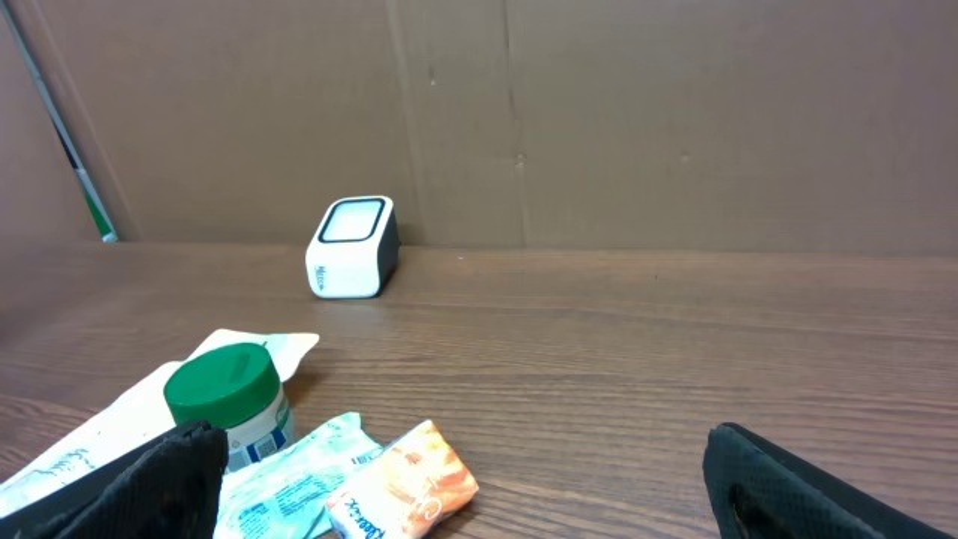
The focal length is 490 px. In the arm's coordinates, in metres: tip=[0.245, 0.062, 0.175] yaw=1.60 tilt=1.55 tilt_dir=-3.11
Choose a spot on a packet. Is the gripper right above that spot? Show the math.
Packet: pixel (413, 487)
Spot straight below the gripper: below the image
Error right in the image ≈ -0.052 m
Error up in the image ≈ 0.124 m
Image right, in the arm's axes = (cos(yaw), sin(yaw)) = (cos(1.60), sin(1.60)) = (-0.029, 1.000)
Image up, in the arm's axes = (-sin(yaw), cos(yaw)) = (-1.000, -0.029)
Move = error right * image right + error up * image up = -0.052 * (-0.029, 1.000) + 0.124 * (-1.000, -0.029) = (-0.122, -0.056) m
New position = tip + move = (0.245, 0.062) + (-0.122, -0.056) = (0.123, 0.006) m
Length of the move = sqrt((-0.122)^2 + (-0.056)^2) = 0.134 m
Lined up (within 0.02 m)? 0.134 >= 0.02, so no
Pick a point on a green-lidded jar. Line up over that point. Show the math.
Green-lidded jar: pixel (225, 388)
Spot straight below the gripper: below the image
Error right in the image ≈ -0.168 m
Error up in the image ≈ 0.167 m
Image right, in the arm's axes = (cos(yaw), sin(yaw)) = (cos(1.60), sin(1.60)) = (-0.029, 1.000)
Image up, in the arm's axes = (-sin(yaw), cos(yaw)) = (-1.000, -0.029)
Move = error right * image right + error up * image up = -0.168 * (-0.029, 1.000) + 0.167 * (-1.000, -0.029) = (-0.162, -0.173) m
New position = tip + move = (0.245, 0.062) + (-0.162, -0.173) = (0.083, -0.111) m
Length of the move = sqrt((-0.162)^2 + (-0.173)^2) = 0.237 m
Lined up already (within 0.02 m)? 0.237 >= 0.02, so no
